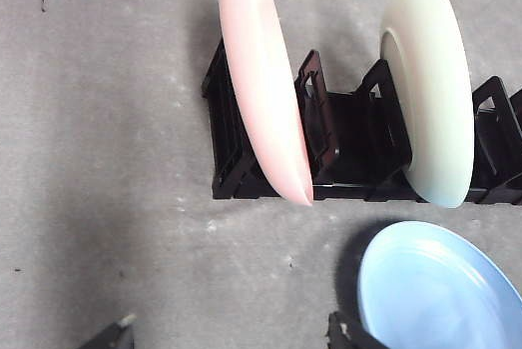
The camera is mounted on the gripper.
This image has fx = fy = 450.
In this image, is the pink plate at (264, 90) less than 50 centimetres from the tips of the fingers? (Y/N) Answer: Y.
In this image, is the cream plate at (429, 90) less than 20 centimetres from the tips of the fingers? (Y/N) Answer: N.
